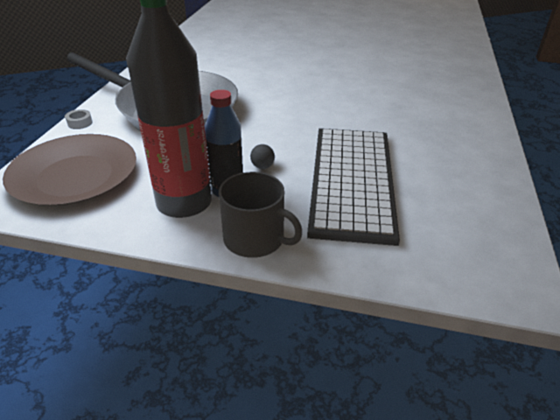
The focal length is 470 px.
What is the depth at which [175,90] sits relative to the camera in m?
0.590

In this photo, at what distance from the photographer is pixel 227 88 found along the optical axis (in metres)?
0.991

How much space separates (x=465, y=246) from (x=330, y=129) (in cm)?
34.9

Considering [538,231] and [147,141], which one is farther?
[538,231]

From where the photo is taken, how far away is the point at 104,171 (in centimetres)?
80.0

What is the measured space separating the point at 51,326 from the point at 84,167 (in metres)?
0.752

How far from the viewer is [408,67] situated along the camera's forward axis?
1.165m

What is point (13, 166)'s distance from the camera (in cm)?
78.1

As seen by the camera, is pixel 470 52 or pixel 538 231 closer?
pixel 538 231

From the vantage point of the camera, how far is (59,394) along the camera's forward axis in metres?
1.198

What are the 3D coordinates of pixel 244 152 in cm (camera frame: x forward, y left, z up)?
(85.8, 6.4, 10.4)

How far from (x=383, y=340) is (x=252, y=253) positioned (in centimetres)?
81.6

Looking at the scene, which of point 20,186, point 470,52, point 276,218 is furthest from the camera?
point 470,52

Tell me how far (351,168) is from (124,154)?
39.0cm

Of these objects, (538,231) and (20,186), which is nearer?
(538,231)

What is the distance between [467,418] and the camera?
115.4 centimetres

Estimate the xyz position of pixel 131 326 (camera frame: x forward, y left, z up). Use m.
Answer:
(1.359, 0.424, -0.334)

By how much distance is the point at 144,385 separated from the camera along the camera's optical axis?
1.218m

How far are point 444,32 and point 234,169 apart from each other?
37.68 inches

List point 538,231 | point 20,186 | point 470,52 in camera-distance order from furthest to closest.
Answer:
point 470,52 > point 20,186 > point 538,231

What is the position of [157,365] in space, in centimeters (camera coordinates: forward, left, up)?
(126.3, 32.4, -41.2)

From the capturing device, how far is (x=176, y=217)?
715 mm

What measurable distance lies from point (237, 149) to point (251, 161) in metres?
0.097
